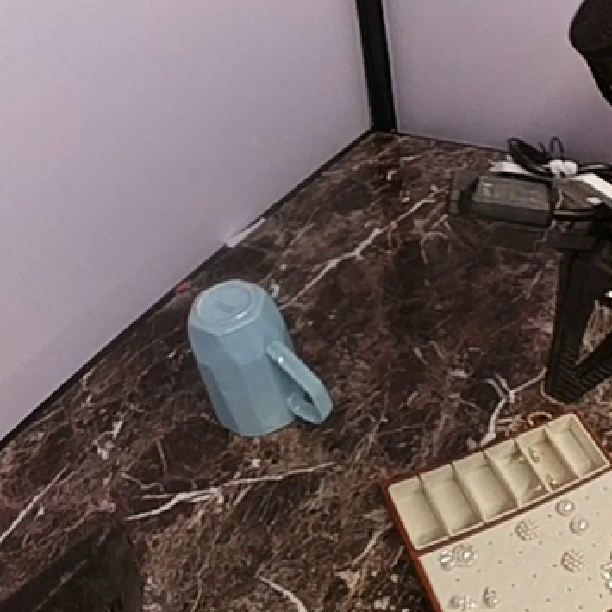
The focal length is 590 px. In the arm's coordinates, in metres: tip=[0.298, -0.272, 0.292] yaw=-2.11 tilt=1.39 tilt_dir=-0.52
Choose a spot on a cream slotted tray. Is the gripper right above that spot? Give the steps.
Cream slotted tray: at (509, 528)
Going straight down, the gripper lands: below the picture
Error right in the picture ≈ 0.055 m
Error up in the picture ≈ 0.138 m
Picture right, in the arm's axes = (cos(yaw), sin(yaw)) = (cos(-2.11), sin(-2.11)) = (-0.513, -0.858)
Picture up, in the arm's axes = (-sin(yaw), cos(yaw)) = (0.858, -0.513)
Move = error right × picture right + error up × picture up = 0.055 × (-0.513, -0.858) + 0.138 × (0.858, -0.513) = (0.090, -0.118) m
Target = tip + move = (0.298, -0.272) + (0.090, -0.118) = (0.388, -0.390) m
Length of the move = √(0.090² + (-0.118)²) = 0.148 m
Lined up (within 0.02 m)? 0.148 ≥ 0.02, so no
